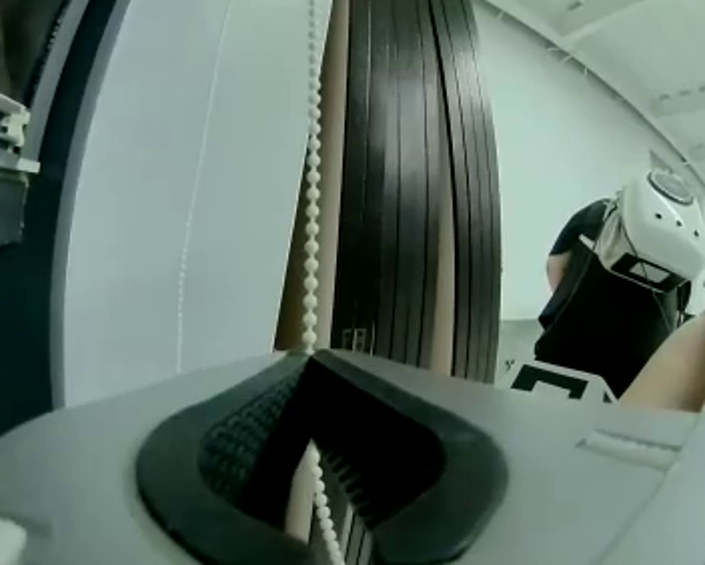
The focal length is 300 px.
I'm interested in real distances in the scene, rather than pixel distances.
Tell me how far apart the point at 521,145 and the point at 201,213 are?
204.6 centimetres

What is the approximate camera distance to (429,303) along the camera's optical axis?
1.915ft

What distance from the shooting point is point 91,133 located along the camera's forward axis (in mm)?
217

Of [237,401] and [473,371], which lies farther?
[473,371]

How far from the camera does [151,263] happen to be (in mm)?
278

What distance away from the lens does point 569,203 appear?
1960 millimetres

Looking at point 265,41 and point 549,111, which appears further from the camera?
point 549,111

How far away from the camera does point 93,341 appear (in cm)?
27.1

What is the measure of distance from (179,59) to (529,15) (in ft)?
8.075

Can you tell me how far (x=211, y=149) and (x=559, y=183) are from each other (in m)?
2.345

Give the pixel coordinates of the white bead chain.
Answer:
(313, 183)

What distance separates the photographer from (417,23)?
47.2 centimetres

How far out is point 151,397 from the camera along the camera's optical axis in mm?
74

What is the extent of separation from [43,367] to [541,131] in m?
2.496

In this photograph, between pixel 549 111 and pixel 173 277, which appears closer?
pixel 173 277

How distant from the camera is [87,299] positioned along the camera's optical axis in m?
0.258

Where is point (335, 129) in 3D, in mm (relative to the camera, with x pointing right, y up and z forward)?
(-18, 200, 362)

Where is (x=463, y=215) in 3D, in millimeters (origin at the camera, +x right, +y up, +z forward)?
(222, 125, 582)
